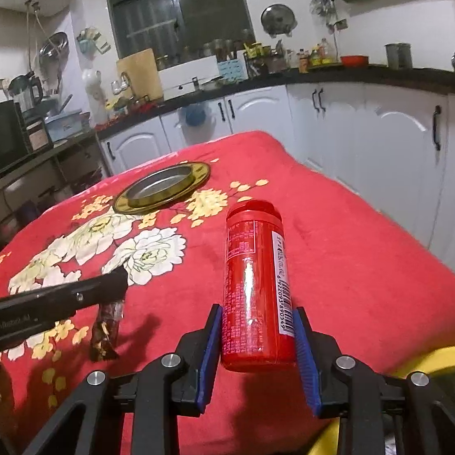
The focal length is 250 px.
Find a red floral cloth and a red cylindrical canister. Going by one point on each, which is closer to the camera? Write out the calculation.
Red floral cloth: pixel (366, 282), depth ~ 18.9 cm
Red cylindrical canister: pixel (256, 325), depth ~ 10.2 cm
Compare the depths: 10.2 < 18.9
Closer to the camera: red cylindrical canister
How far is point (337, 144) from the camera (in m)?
1.094
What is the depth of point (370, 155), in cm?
87.1
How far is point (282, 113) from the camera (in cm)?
145.3
